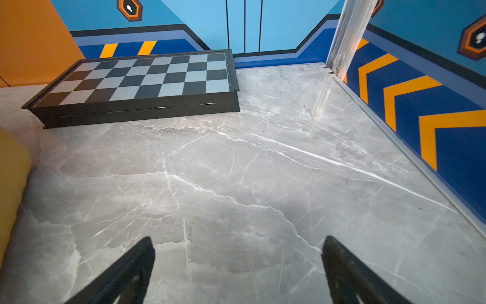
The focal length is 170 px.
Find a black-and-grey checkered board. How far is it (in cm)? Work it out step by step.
Location: (123, 79)
Endpoints: (57, 84), (226, 71)
Apparent span = √((226 − 57)² + (84 − 71)²) = 169 px
Physical span ≈ 28.8 cm
Depth = focal length × physical span ÷ apparent span = 170 × 28.8 ÷ 169 = 29.0 cm
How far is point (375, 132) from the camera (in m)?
0.250
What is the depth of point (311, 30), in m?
0.395
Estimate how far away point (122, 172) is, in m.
0.215
